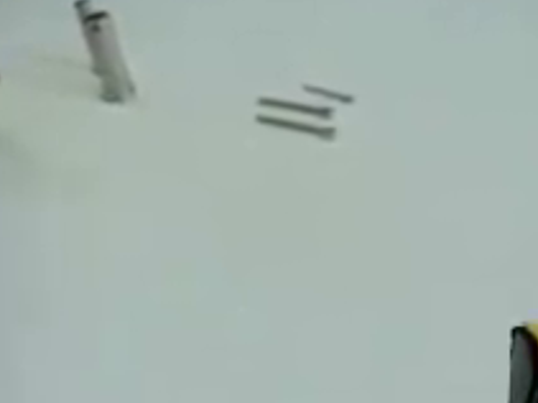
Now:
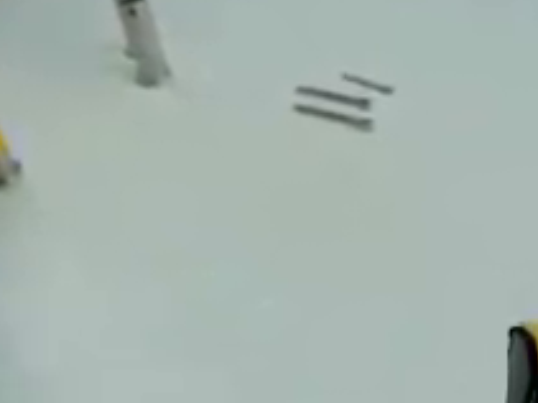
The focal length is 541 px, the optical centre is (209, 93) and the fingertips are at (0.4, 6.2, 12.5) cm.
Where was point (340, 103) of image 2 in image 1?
[302, 113]
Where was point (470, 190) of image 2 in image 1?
[433, 193]
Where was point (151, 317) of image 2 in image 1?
[128, 324]
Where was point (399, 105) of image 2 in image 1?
[361, 114]
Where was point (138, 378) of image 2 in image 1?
[118, 383]
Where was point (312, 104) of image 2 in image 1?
[274, 115]
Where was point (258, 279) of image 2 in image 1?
[230, 285]
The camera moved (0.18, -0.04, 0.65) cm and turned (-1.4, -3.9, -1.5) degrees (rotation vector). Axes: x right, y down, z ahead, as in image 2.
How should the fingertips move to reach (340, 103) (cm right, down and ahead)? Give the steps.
In image 1: (302, 113)
Lens distortion: small
Corrected for the turn = (302, 113) rotated by (1.4, 3.9, 1.5) degrees = (340, 103)
Shift in x = 340 - 340 = 0 px, too small to triangulate
Depth ~ 32.2 cm
Right of the camera = (x - centre x) * depth / focal length = (340 - 209) * 32.2 / 541 = 7.8 cm
Down from the camera = (y - centre y) * depth / focal length = (103 - 93) * 32.2 / 541 = 0.6 cm
From the fingertips = (right, down, depth) - fingertips = (7.8, 0.6, 32.2) - (0.4, 6.2, 12.5) = (7.4, -5.6, 19.7) cm
Between the fingers? no
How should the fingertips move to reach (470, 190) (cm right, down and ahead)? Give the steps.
In image 1: (433, 193)
Lens distortion: too large to triangulate
Depth ~ 23.7 cm
Right of the camera ~ 12.6 cm
Down from the camera ~ 4.7 cm
From the fingertips = (right, down, depth) - fingertips = (12.6, 4.7, 23.7) - (0.4, 6.2, 12.5) = (12.2, -1.5, 11.2) cm
Between the fingers? no
